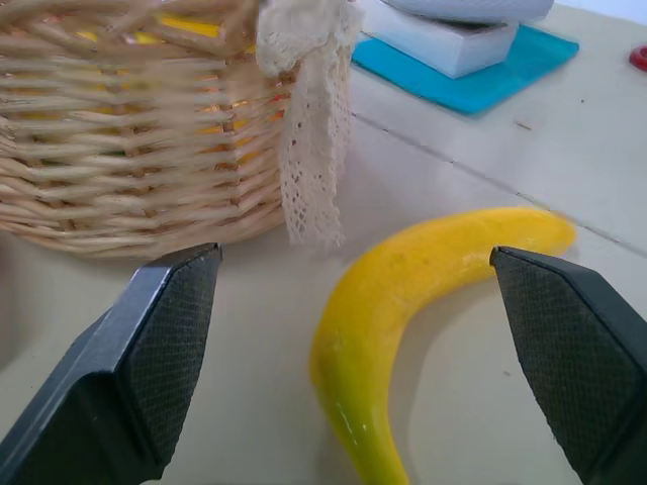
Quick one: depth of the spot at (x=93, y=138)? ~133 mm
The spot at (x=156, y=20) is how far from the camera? ~113 mm
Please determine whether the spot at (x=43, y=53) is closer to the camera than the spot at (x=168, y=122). yes
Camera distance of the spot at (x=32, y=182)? ~145 mm
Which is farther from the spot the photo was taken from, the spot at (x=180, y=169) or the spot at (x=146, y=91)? the spot at (x=180, y=169)
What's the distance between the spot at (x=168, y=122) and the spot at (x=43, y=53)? ~38 mm
